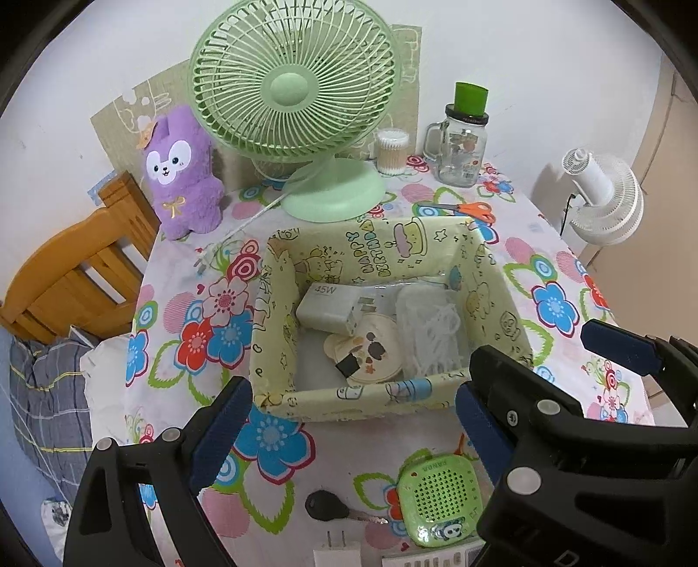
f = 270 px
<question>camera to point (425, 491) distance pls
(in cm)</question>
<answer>It's 19 cm away.</answer>
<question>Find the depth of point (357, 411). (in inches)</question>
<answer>I'd say 7 in.</answer>
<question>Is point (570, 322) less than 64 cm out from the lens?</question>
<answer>Yes</answer>
